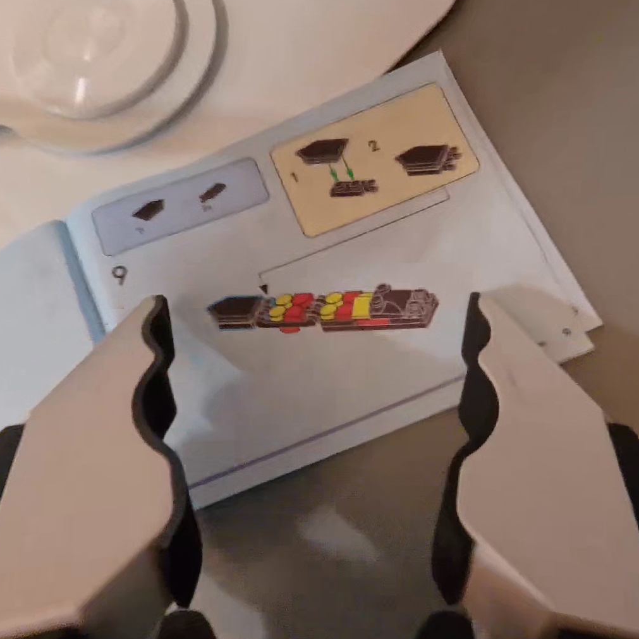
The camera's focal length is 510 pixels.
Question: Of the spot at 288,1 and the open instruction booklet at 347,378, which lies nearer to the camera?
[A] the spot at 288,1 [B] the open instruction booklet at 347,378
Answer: B

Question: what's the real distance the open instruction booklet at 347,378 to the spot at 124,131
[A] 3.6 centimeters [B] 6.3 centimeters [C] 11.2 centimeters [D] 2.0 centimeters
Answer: C

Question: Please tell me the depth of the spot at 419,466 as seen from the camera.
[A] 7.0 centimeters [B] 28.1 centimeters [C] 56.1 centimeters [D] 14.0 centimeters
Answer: D

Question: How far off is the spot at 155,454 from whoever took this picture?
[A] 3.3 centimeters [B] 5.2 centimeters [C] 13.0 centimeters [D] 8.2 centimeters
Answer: D

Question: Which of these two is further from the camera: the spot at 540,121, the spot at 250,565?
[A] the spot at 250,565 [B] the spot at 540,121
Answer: B

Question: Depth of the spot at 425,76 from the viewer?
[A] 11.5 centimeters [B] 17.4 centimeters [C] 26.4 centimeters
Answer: B

